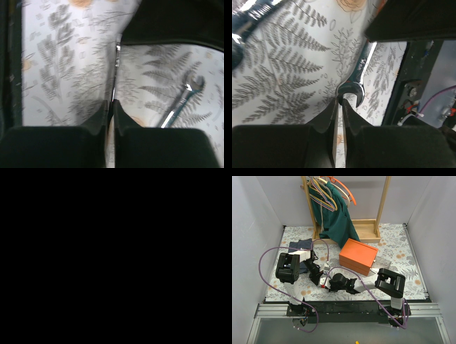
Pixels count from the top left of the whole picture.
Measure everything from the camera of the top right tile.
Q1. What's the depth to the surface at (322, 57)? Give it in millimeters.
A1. 123

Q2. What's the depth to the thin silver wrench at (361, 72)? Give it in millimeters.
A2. 149

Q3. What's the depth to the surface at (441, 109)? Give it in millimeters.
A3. 502

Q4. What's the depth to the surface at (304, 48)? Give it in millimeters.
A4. 110

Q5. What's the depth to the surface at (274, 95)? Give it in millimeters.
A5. 110

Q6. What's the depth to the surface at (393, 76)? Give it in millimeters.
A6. 207

